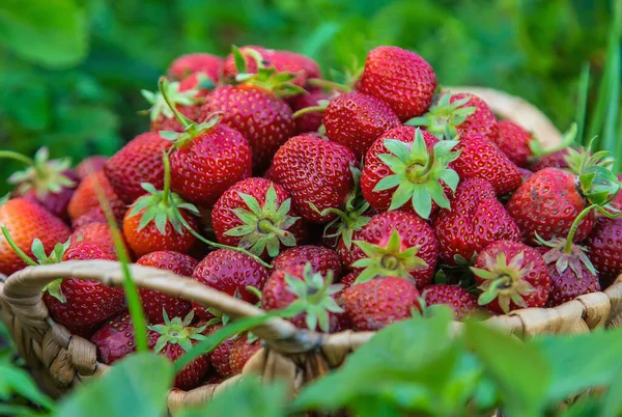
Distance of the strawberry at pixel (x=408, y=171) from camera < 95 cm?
yes
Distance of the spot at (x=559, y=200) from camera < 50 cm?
yes
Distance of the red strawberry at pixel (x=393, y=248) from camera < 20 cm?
no
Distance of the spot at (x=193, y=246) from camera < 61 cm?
yes
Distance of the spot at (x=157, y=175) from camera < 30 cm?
no
